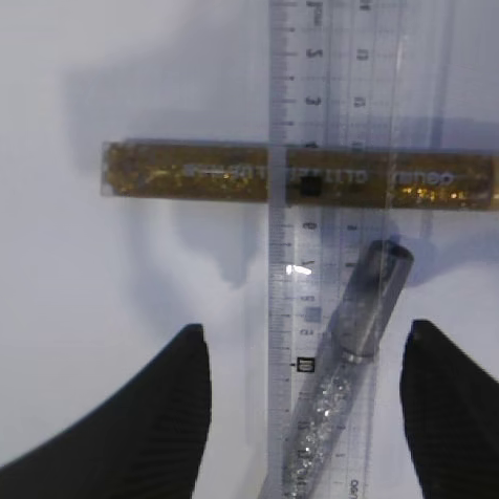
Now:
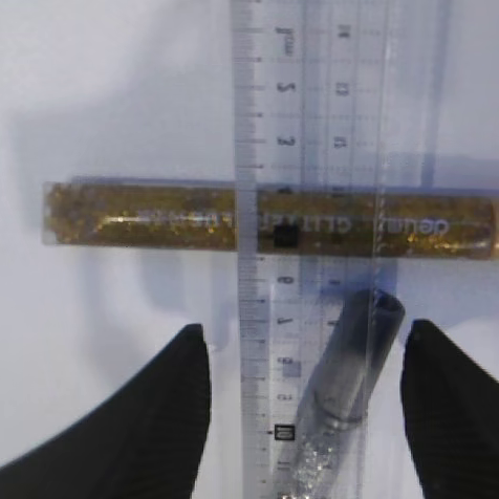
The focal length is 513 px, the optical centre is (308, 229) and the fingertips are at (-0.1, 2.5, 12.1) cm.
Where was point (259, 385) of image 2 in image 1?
[284, 321]
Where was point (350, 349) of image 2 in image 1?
[365, 292]
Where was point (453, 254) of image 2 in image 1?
[457, 204]
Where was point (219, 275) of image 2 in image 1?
[252, 220]
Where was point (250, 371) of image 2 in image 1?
[276, 308]
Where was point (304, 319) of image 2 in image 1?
[325, 261]
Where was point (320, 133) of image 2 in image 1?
[342, 94]
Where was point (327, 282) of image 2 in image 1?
[346, 228]
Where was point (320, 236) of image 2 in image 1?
[340, 186]
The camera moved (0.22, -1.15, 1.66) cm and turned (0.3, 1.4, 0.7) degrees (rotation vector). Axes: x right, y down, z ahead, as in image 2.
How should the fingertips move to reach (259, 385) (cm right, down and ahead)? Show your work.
Same point in image 1: (284, 321)
Lens distortion: small
Without the rotation = (284, 321) rotated by (-0.3, -1.4, -0.7) degrees = (273, 324)
Shift in y = 324 - 385 = -61 px
Pixels from centre = 324 - 229 = 95 px
Depth = (focal length * move down - pixels from centre * move ahead) / shift = (513 * (-1.15) - 95 * 1.66) / (-61) = (-589.95 - 157.7) / (-61) = -747.65 / (-61) = 12.3 cm
Right of the camera = (x - centre x) * depth / focal length = (259 - 308) * 12.3 / 513 = -1.2 cm
Down from the camera = (y - centre y) * depth / focal length = (385 - 229) * 12.3 / 513 = 3.7 cm
From the fingertips = (right, down, depth) - fingertips = (-1.2, 3.7, 12.3) - (-0.1, 2.5, 12.1) = (-1.1, 1.2, 0.2) cm
Between the fingers? maybe
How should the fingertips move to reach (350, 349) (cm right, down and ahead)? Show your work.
Same point in image 1: (365, 292)
Lens distortion: small
Without the rotation = (365, 292) rotated by (-0.3, -1.4, -0.7) degrees = (353, 294)
Shift in y = 294 - 349 = -55 px
Pixels from centre = 294 - 229 = 65 px
Depth = (focal length * move down - pixels from centre * move ahead) / shift = (513 * (-1.15) - 65 * 1.66) / (-55) = (-589.95 - 107.9) / (-55) = -697.85 / (-55) = 12.7 cm
Right of the camera = (x - centre x) * depth / focal length = (350 - 308) * 12.7 / 513 = 1.0 cm
Down from the camera = (y - centre y) * depth / focal length = (349 - 229) * 12.7 / 513 = 3.0 cm
From the fingertips = (right, down, depth) - fingertips = (1.0, 3.0, 12.7) - (-0.1, 2.5, 12.1) = (1.1, 0.5, 0.6) cm
Between the fingers? yes
